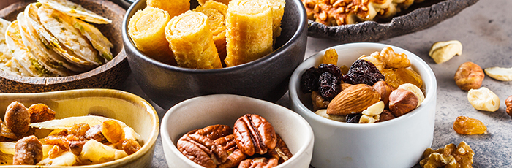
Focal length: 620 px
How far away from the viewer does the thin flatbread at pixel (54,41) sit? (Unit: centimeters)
About 31.1 centimeters
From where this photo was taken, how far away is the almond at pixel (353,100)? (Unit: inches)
About 10.5 inches
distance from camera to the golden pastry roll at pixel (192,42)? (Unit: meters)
About 0.268 meters
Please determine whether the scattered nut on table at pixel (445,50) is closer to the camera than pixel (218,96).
No
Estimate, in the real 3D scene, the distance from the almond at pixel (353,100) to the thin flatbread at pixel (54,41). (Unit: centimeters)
About 15.2 centimeters
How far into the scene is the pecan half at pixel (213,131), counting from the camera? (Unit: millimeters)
About 270 millimeters
